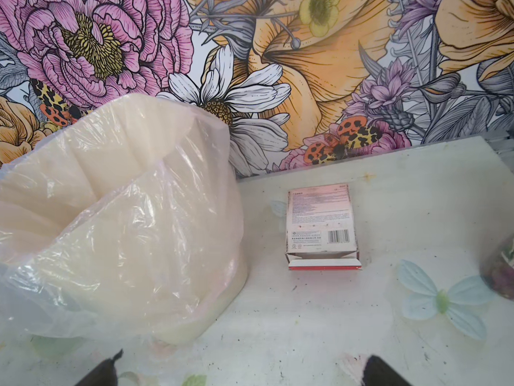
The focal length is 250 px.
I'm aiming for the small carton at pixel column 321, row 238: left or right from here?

right

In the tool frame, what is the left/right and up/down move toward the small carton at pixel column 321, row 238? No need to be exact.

right: 12 cm, then down: 9 cm

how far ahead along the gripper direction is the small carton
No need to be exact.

~26 cm

